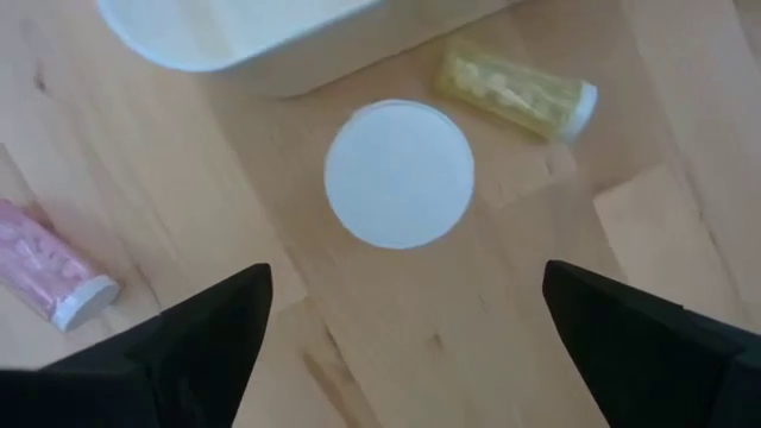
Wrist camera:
**Question:** Give me the depth of the yellow-orange bottle at (513,88). In centimetres, please. Digits only.
**Answer:** 16.5

**Question:** The yellow-orange bottle at (513,88) — how wide is it in reality (centimetres)? Digits only.
**Answer:** 2.4

**Question:** What does the yellow-orange bottle at (513,88) measure lengthwise (centimetres)? Digits only.
**Answer:** 6.5

**Question:** Range to the pink bottle at (49,268) (centimetres)? Digits only.
**Answer:** 16.6

**Question:** How far is the pink bottle at (49,268) away from the upright white-capped orange bottle at (400,175) (centimetres)? Digits only.
**Answer:** 16.2

